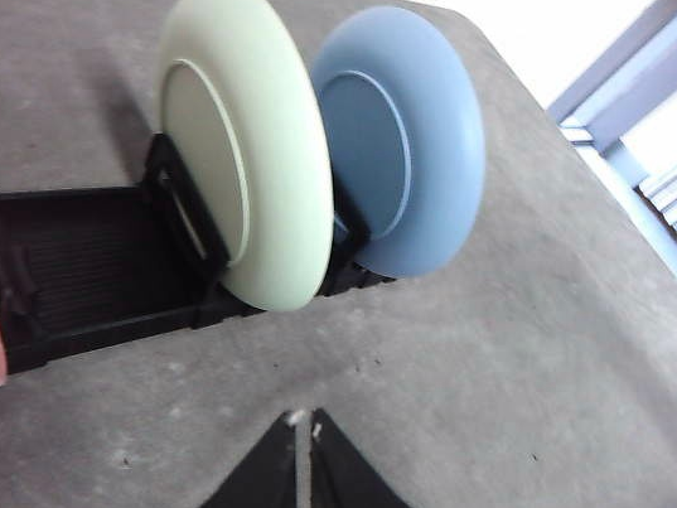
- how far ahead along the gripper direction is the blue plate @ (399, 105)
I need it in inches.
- 10.9 in
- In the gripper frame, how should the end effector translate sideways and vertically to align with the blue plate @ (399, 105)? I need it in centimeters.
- 5.9 cm right and 5.5 cm up
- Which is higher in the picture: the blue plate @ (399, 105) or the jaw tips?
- the blue plate @ (399, 105)
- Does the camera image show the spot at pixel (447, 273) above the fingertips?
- yes
